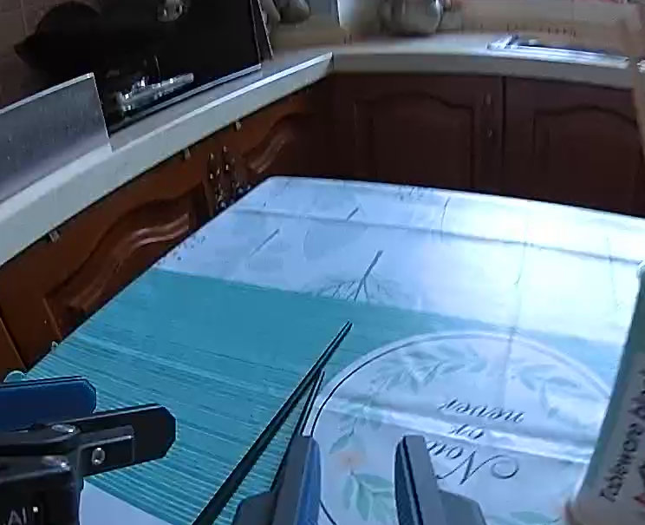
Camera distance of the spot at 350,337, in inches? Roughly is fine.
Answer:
15 in.
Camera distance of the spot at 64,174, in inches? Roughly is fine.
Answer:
20 in.
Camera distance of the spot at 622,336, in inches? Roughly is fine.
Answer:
13 in.
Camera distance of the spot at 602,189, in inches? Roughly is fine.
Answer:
34 in.
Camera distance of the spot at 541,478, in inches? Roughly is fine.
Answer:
10 in.
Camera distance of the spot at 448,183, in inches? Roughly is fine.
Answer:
39 in.
